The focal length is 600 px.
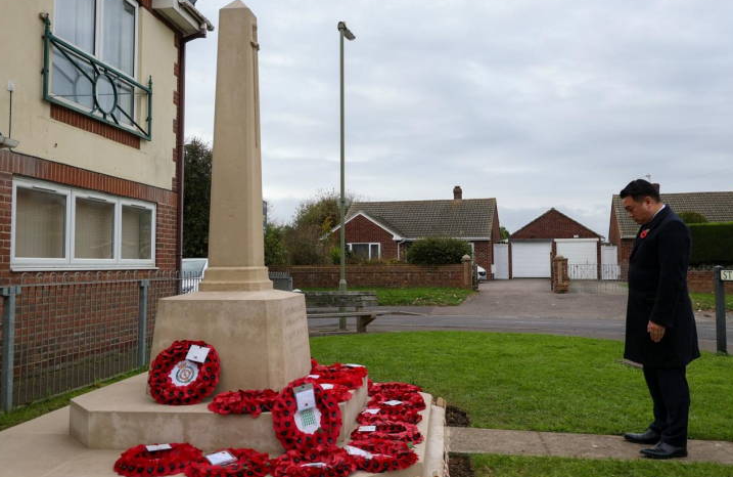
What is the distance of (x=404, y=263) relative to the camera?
2606 centimetres

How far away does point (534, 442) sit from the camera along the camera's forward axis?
473 cm

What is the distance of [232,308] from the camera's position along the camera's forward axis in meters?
4.54

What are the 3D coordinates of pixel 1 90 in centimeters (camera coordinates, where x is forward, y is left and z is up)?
(673, 400, 162)

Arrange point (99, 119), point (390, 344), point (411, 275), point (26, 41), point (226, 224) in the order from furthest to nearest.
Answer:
point (411, 275) > point (390, 344) > point (99, 119) > point (26, 41) > point (226, 224)

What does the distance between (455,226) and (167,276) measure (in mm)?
28059

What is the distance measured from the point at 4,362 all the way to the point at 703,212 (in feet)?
124

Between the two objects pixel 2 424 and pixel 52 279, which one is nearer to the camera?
pixel 2 424

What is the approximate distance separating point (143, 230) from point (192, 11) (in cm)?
384

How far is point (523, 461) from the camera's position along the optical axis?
13.8 feet

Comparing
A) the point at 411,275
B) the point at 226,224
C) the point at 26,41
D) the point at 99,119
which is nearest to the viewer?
the point at 226,224

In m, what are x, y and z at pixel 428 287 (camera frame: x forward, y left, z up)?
(24.62, -2.55, -1.98)

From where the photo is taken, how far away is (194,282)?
37.9ft

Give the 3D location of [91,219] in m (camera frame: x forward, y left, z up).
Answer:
(8.64, 3.87, 0.27)

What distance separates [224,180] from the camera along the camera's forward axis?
4.96m

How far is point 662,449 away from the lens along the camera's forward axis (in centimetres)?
429

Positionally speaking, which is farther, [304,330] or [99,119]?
[99,119]

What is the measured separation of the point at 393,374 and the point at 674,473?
3.85 meters

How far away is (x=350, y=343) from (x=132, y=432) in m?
6.31

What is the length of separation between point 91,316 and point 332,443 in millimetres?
4883

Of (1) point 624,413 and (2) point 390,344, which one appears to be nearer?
(1) point 624,413

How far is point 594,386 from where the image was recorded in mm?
6628

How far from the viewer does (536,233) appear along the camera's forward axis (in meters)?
41.0
